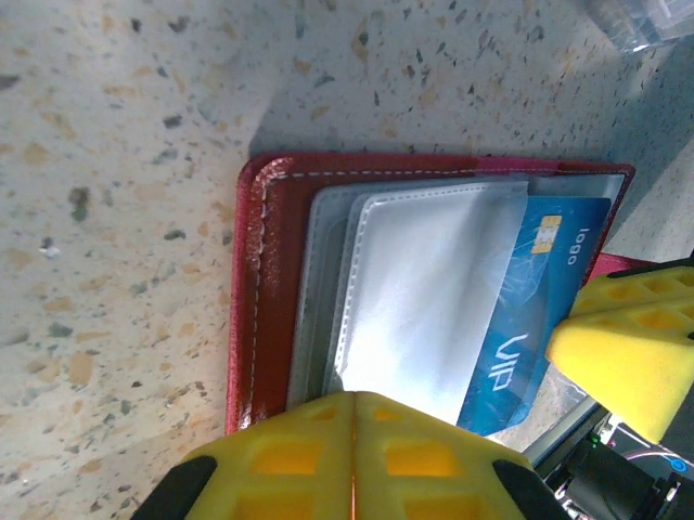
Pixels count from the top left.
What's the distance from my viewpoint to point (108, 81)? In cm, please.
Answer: 4.8
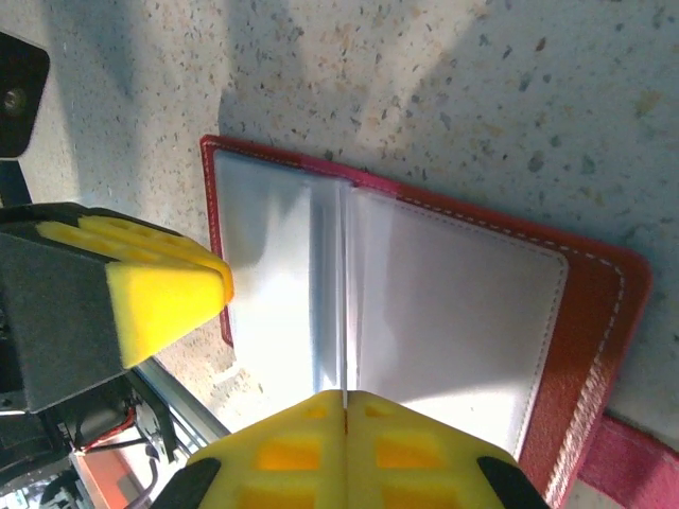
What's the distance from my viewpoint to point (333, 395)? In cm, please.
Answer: 8.6
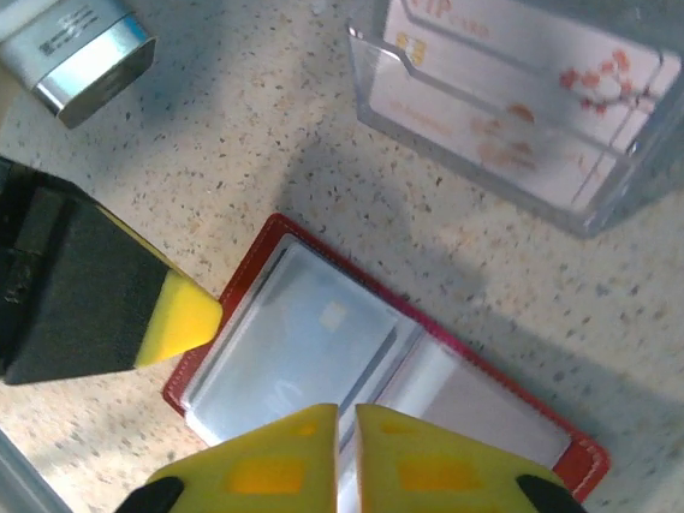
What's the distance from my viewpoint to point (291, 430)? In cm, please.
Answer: 7.8
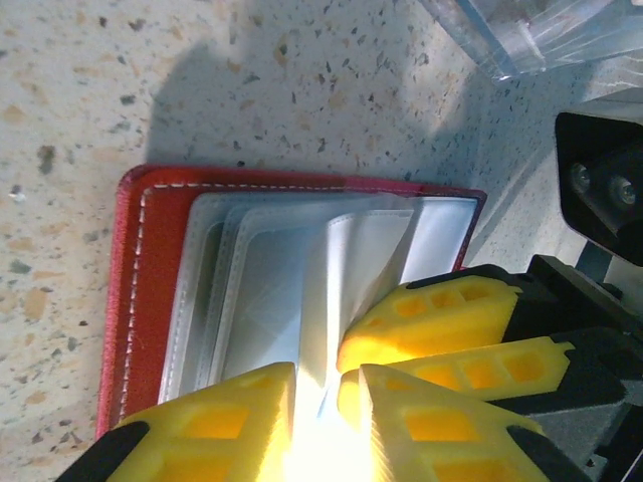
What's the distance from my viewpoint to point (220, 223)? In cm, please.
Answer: 7.9
